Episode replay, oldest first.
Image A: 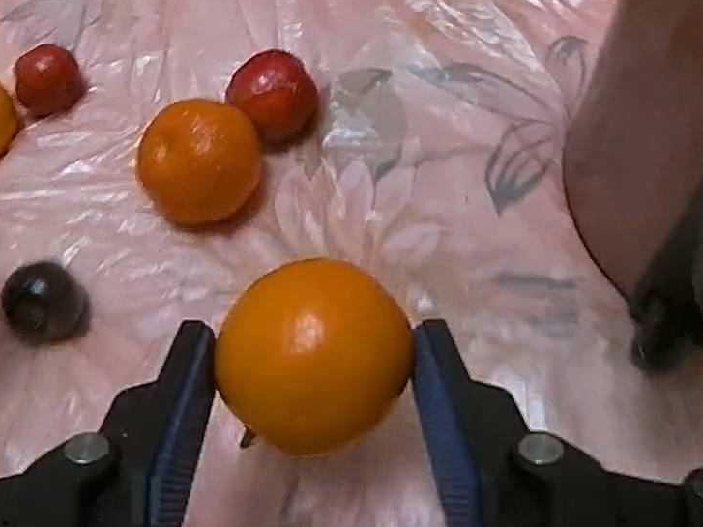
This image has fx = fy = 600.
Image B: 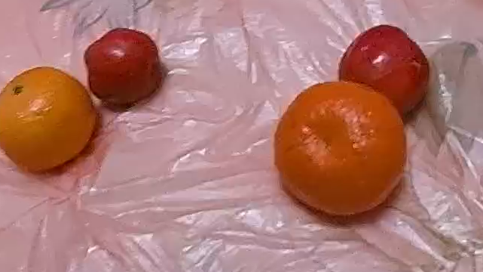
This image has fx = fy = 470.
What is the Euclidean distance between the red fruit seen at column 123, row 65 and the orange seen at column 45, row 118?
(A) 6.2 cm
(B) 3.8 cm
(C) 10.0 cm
B
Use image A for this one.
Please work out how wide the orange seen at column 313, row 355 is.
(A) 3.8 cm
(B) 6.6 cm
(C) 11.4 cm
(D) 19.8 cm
A
